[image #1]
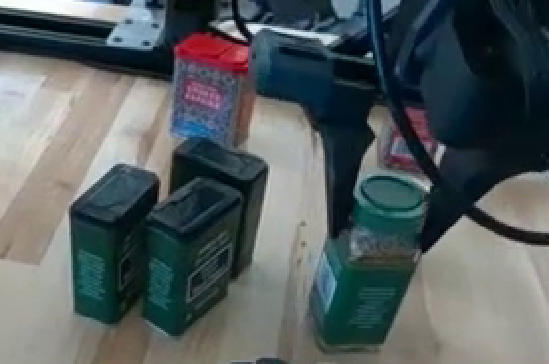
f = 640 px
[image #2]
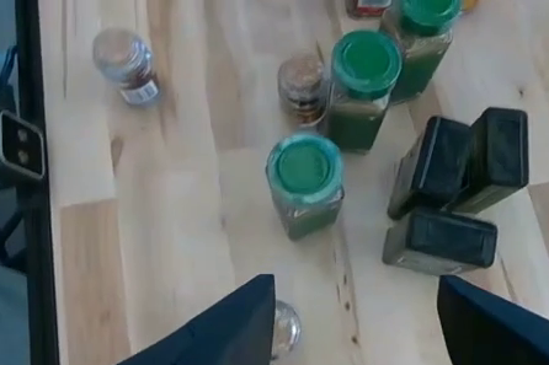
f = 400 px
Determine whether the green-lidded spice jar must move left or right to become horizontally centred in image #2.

left

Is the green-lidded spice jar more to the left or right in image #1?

left

